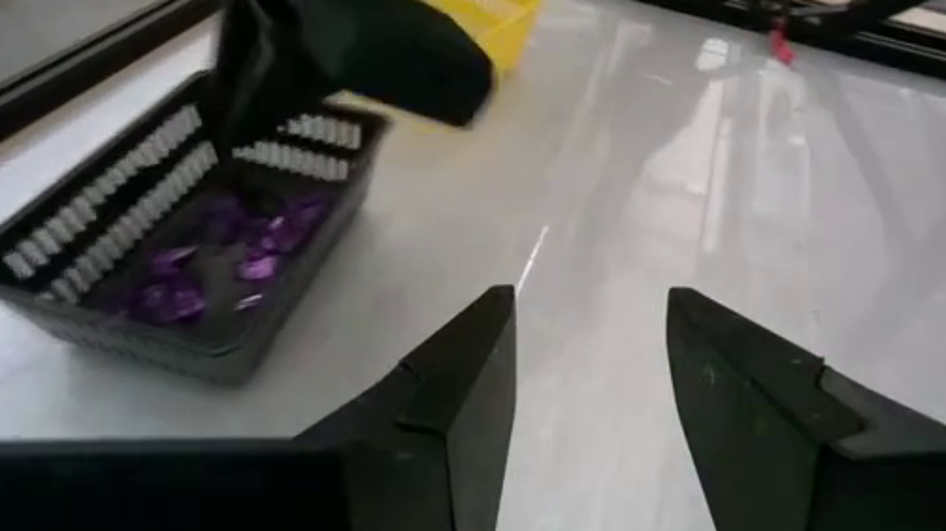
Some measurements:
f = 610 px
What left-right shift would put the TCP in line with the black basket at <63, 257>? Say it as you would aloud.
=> Left: two hundred thirteen millimetres.
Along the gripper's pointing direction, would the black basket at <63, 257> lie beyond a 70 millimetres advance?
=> Yes.
